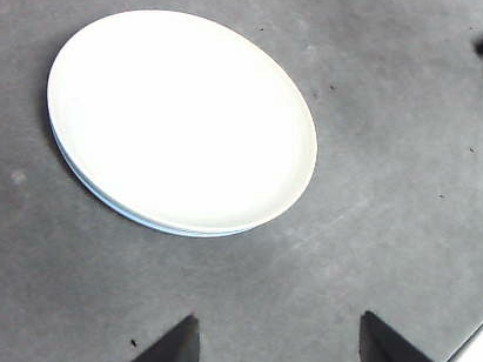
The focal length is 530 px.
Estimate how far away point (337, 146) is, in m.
0.491
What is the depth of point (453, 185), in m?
0.531
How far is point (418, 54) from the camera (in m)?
0.597
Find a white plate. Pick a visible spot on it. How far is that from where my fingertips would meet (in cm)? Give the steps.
Where the fingertips would meet: pixel (285, 329), depth ~ 12.3 cm
White plate: pixel (182, 125), depth ~ 42.5 cm
Ahead = object depth - fingertip depth = 42.5 - 12.3 = 30.2 cm
Right of the fingertips ~ -8.0 cm
Down from the fingertips ~ -9.1 cm
Straight-line distance = sqrt(ahead**2 + right**2 + down**2) = sqrt(30.2**2 + (-8.0)**2 + (-9.1)**2) = 32.5 cm
